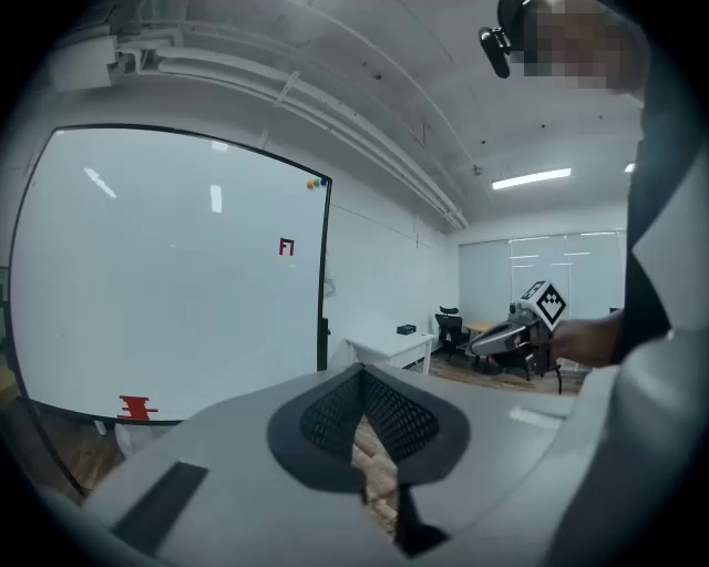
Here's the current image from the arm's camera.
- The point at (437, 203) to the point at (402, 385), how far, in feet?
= 10.2
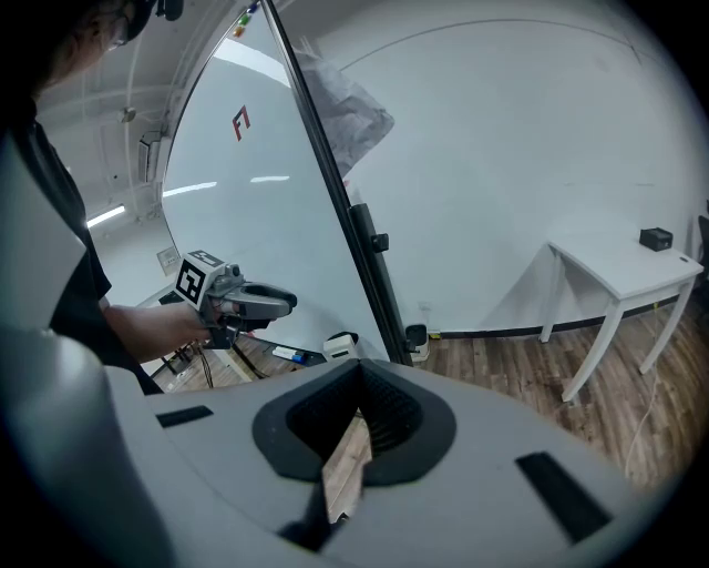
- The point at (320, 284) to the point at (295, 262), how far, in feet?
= 0.2
